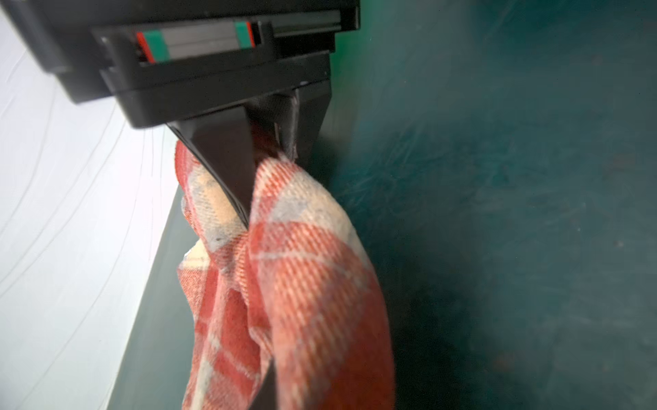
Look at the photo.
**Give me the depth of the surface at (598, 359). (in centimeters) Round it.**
Seen from the camera, the surface at (598, 359) lies at a depth of 6 cm.

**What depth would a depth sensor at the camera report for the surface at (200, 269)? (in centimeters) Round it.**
The surface at (200, 269) is at a depth of 15 cm.

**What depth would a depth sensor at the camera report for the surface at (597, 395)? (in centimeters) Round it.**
Measured from the camera, the surface at (597, 395) is 6 cm away.

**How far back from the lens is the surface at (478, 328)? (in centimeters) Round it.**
The depth of the surface at (478, 328) is 8 cm.

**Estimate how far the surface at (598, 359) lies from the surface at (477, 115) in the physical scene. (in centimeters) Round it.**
Between the surface at (477, 115) and the surface at (598, 359), the distance is 9 cm.

